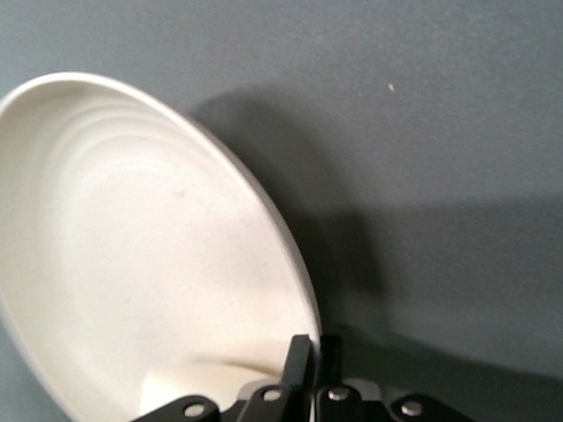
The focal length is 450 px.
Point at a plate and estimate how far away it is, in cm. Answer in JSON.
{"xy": [138, 254], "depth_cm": 21.1}
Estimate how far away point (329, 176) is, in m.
0.17
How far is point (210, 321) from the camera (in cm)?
19.5
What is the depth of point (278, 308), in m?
0.17
